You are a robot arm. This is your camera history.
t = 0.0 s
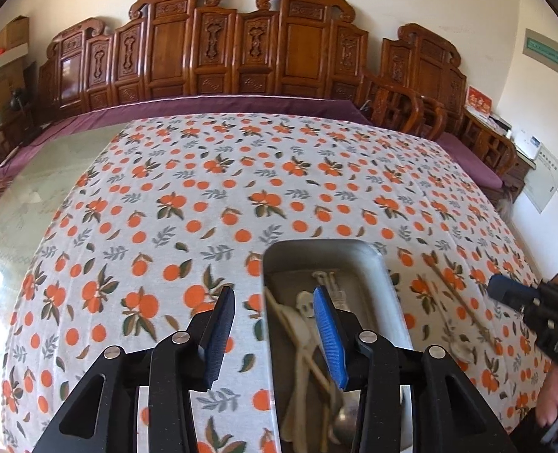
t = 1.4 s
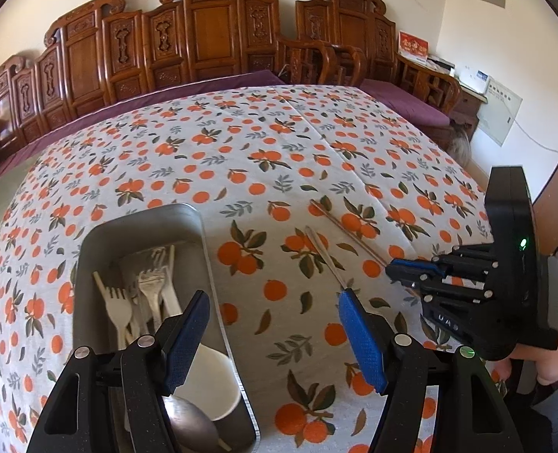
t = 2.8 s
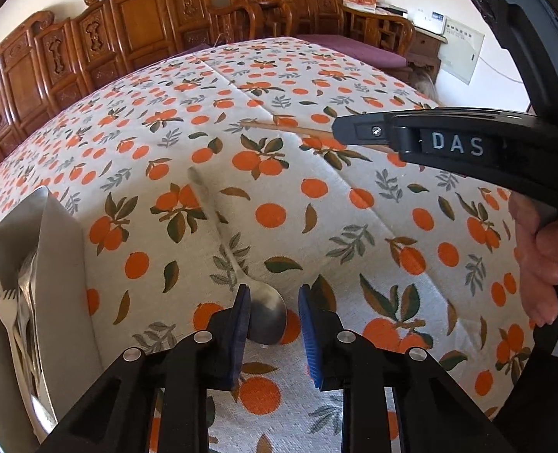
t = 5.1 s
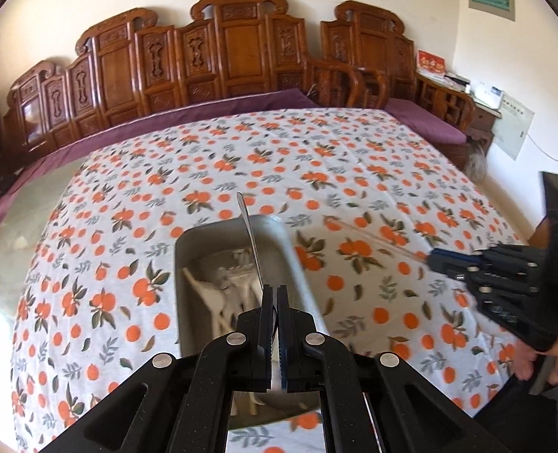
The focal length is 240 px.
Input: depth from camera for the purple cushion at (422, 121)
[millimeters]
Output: Measured from the camera, the purple cushion at (422, 121) is 939 mm away.
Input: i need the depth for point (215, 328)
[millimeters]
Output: Point (215, 328) lies at roughly 211 mm from the camera.
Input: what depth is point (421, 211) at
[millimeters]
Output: The image puts point (421, 211) at a depth of 359 mm.
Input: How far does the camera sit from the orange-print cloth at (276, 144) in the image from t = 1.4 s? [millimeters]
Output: The distance from the camera to the orange-print cloth at (276, 144) in the image from t = 1.4 s is 366 mm.
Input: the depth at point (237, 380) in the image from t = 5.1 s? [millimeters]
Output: From where the picture was taken, point (237, 380) in the image from t = 5.1 s is about 64 mm away.
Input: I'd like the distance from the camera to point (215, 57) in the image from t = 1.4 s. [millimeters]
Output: Relative to the camera, point (215, 57) in the image from t = 1.4 s sits at a depth of 944 mm.
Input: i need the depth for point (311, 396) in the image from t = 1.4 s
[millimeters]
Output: In camera coordinates, point (311, 396) in the image from t = 1.4 s has a depth of 149 mm.
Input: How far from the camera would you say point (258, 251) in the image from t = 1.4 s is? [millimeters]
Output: The estimated depth of point (258, 251) in the image from t = 1.4 s from the camera is 235 mm.
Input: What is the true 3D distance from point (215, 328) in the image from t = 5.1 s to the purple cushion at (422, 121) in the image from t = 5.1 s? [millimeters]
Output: The Euclidean distance from point (215, 328) in the image from t = 5.1 s to the purple cushion at (422, 121) in the image from t = 5.1 s measures 1233 mm.
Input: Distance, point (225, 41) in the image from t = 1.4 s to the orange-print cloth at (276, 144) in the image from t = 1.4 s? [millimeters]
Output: As the crow flies, point (225, 41) in the image from t = 1.4 s to the orange-print cloth at (276, 144) in the image from t = 1.4 s is 1000 mm.
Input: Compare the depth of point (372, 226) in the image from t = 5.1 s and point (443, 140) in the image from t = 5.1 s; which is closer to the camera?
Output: Weighing point (372, 226) in the image from t = 5.1 s against point (443, 140) in the image from t = 5.1 s for camera distance, the nearer is point (372, 226) in the image from t = 5.1 s.
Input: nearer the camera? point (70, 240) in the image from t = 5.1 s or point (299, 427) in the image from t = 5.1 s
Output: Looking at point (70, 240) in the image from t = 5.1 s and point (299, 427) in the image from t = 5.1 s, what sits nearer the lens is point (299, 427) in the image from t = 5.1 s.
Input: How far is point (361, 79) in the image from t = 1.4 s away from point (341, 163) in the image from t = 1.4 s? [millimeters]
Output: Straight-line distance, point (361, 79) in the image from t = 1.4 s to point (341, 163) in the image from t = 1.4 s: 598 mm.
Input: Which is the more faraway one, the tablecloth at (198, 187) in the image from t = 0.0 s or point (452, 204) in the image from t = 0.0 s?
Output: Comparing how far the tablecloth at (198, 187) in the image from t = 0.0 s and point (452, 204) in the image from t = 0.0 s are from the camera, the farther is point (452, 204) in the image from t = 0.0 s.
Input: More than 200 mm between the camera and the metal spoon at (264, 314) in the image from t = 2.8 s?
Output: no
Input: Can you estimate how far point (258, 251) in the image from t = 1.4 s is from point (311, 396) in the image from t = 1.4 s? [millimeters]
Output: Measured in 3D, the distance from point (311, 396) in the image from t = 1.4 s to point (258, 251) in the image from t = 1.4 s is 145 mm.
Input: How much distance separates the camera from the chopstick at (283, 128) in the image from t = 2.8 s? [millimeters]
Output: The chopstick at (283, 128) in the image from t = 2.8 s lies at roughly 226 mm from the camera.
